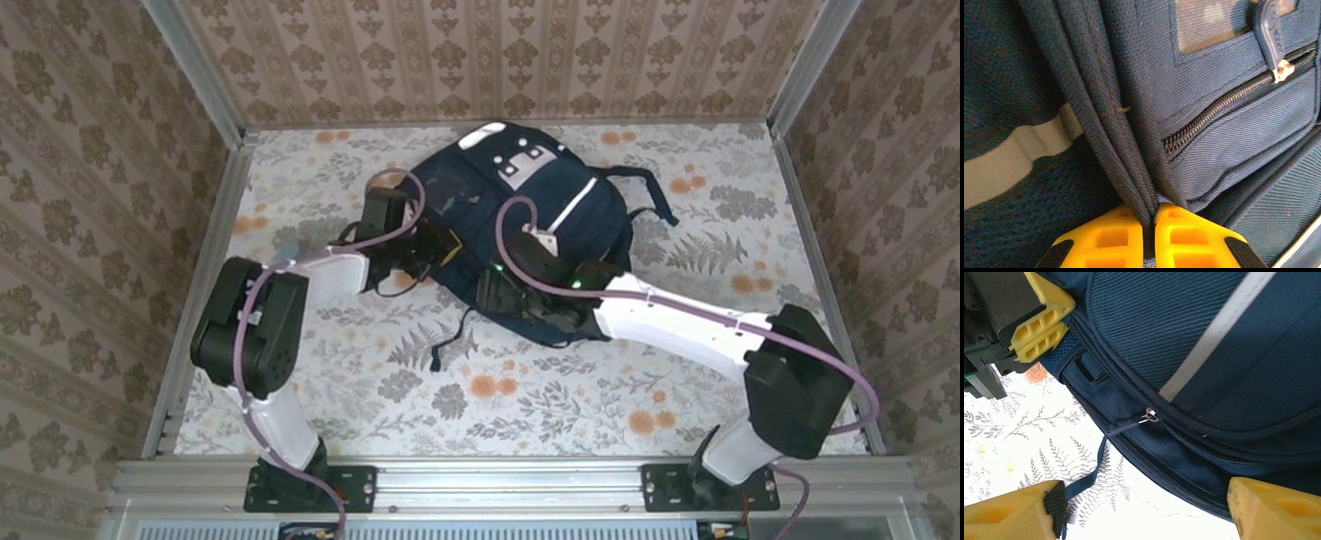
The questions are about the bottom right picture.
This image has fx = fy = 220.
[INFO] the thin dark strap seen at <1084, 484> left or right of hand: left
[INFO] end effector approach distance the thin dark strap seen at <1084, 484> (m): 0.105
